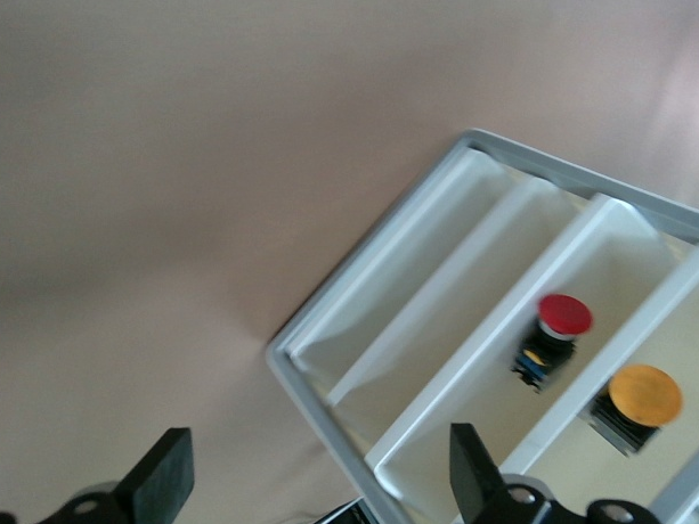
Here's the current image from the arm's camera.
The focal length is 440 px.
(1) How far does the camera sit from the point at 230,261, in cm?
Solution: About 34.2 cm from the camera.
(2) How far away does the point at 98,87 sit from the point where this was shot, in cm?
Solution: 23.7 cm from the camera.
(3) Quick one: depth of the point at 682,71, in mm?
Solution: Approximately 589 mm.
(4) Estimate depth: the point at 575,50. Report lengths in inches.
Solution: About 17.5 in.
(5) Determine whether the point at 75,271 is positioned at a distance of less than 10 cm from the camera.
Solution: no
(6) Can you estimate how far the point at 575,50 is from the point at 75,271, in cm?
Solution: roughly 48.6 cm
